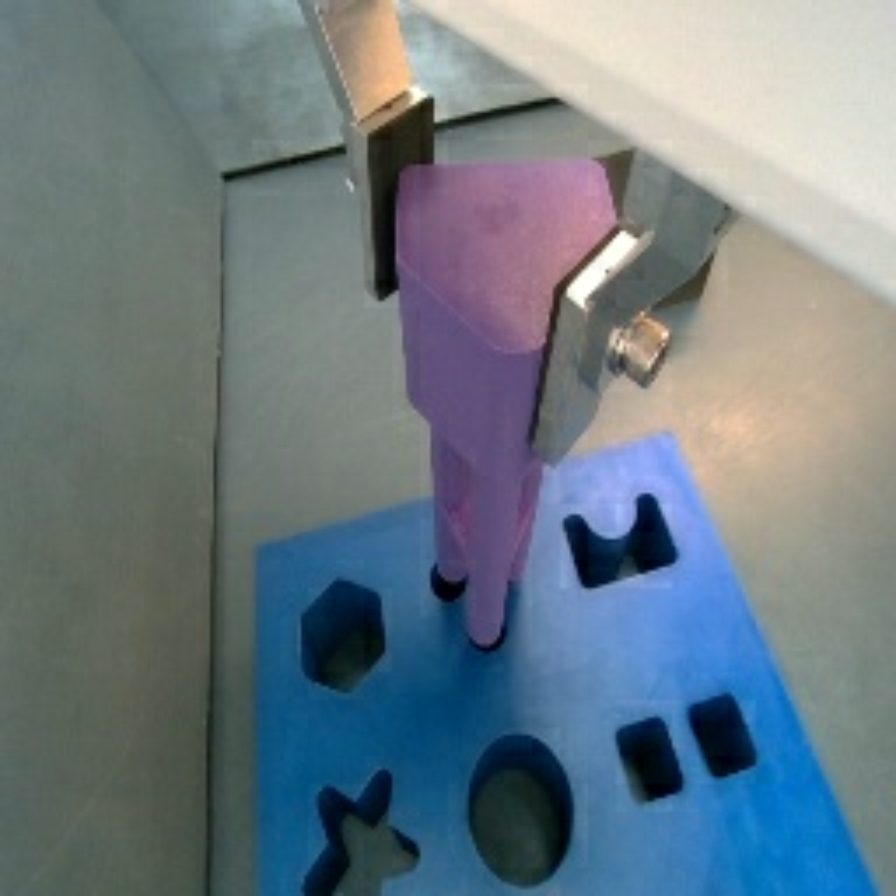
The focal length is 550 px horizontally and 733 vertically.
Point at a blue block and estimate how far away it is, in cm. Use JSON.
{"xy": [659, 715], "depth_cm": 23.6}
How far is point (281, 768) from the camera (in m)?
0.236
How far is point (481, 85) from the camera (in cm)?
53.4
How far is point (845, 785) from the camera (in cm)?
26.3
